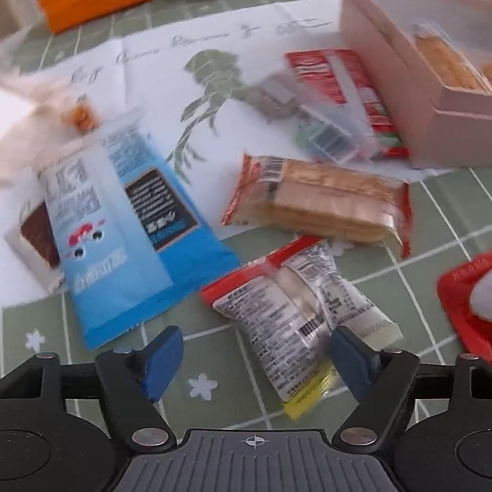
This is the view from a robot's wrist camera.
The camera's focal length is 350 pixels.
**Question:** If you covered the left half of this photo with your hand, would most of the cracker pack still be visible?
**Answer:** Yes.

**Question:** An arrow in the image starts at the blue packet at 126,240 and ends at the cracker pack. Ignoring vertical movement, which way does it point, left or right?
**Answer:** Right.

**Question:** Want the blue packet at 126,240 closer to the image centre? Push it from which side, right or left?
**Answer:** Left.

